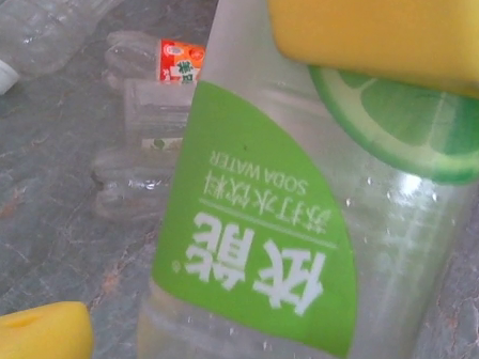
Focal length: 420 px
Q: Looking at a transparency of this image from the side where it reads correctly, is the crushed bottle at [155, 114] to the left or right?
A: left
Q: If a robot mixed up left and right and fetched what it thought was the right one of the crushed bottle at [155, 114] and the green bottle at [273, 252] in this image, which would it bring, the crushed bottle at [155, 114] or the green bottle at [273, 252]?
A: the crushed bottle
Q: If the photo is trimmed a little at a time from the top, which of the green bottle at [273, 252] or the crushed bottle at [155, 114] gets cut off first?
A: the crushed bottle
